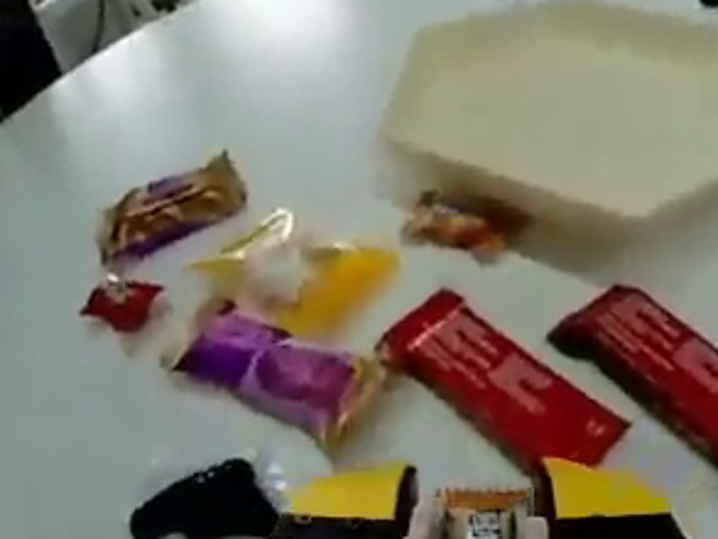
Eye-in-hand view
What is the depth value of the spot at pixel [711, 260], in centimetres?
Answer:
16.9 centimetres
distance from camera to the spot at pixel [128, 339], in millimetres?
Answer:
217 millimetres
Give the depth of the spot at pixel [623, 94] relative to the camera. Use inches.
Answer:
9.8 inches
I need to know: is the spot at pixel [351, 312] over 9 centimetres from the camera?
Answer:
yes
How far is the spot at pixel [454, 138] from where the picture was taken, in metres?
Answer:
0.250 metres
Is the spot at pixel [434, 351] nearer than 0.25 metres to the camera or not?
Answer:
yes
